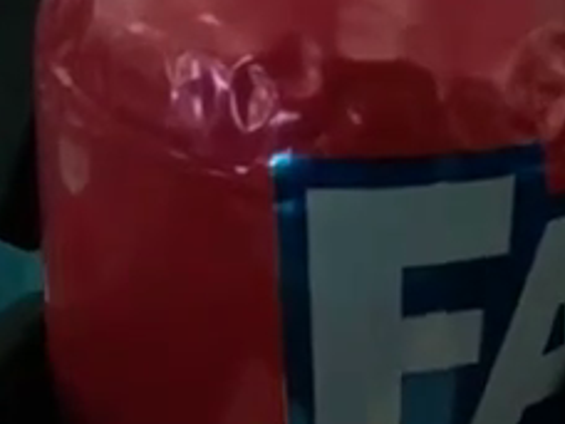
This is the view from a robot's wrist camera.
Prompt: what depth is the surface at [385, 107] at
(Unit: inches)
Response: Approximately 2.6 in.

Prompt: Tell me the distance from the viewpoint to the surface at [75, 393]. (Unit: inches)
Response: The surface at [75, 393] sits about 3.3 in away.

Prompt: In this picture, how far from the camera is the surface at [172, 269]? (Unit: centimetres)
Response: 7.2 cm, roughly.

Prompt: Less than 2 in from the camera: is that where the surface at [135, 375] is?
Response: no

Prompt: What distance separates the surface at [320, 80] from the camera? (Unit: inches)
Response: 2.6 in, roughly.

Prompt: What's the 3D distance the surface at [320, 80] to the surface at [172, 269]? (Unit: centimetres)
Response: Straight line: 2.2 cm.

